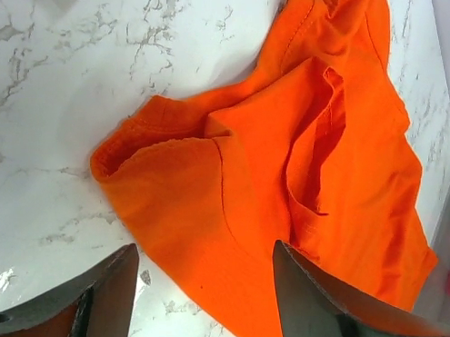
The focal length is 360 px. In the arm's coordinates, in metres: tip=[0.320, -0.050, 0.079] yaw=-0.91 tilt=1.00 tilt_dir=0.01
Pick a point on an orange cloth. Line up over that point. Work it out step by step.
Orange cloth: pixel (295, 154)
Spot straight below the gripper: (127, 231)
Offset right in the picture ≈ 0.137 m
Offset up in the picture ≈ 0.041 m
Picture right, in the arm's axes = (cos(yaw), sin(yaw)) = (cos(-0.91), sin(-0.91)) = (0.614, -0.790)
Picture up, in the arm's axes = (-sin(yaw), cos(yaw)) = (0.790, 0.614)
Move = offset right × picture right + offset up × picture up = 0.137 × (0.614, -0.790) + 0.041 × (0.790, 0.614) = (0.117, -0.083) m
Target = tip + move = (0.320, -0.050) + (0.117, -0.083) = (0.437, -0.133) m
Distance to move = √(0.117² + (-0.083)²) = 0.143 m
Lined up before moving (within 0.02 m)? 0.143 ≥ 0.02, so no
